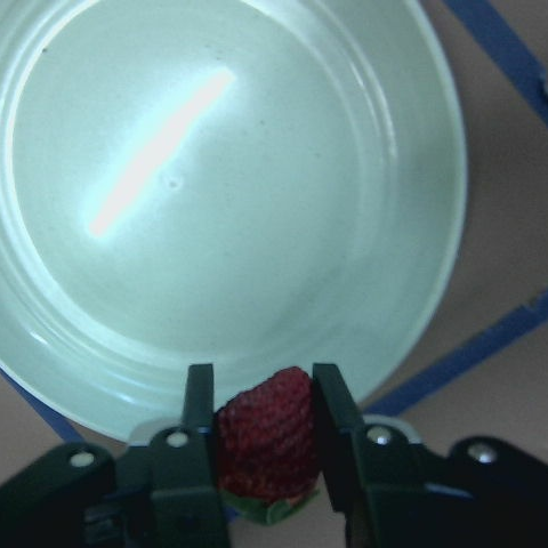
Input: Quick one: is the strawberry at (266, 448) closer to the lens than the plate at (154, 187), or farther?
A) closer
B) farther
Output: A) closer
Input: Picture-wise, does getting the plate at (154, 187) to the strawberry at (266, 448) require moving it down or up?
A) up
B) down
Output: B) down
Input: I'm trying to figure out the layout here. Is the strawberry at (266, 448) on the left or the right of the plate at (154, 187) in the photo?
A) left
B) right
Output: B) right
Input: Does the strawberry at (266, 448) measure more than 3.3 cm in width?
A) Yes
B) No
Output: B) No
